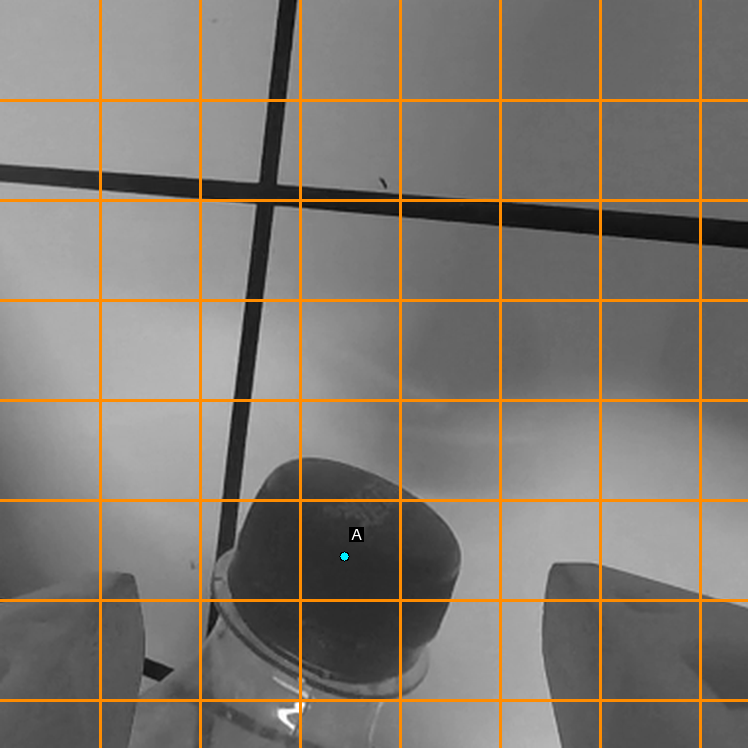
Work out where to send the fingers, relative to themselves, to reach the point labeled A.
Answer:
right 0.001m, then up 0.003m, then forward 0.006m
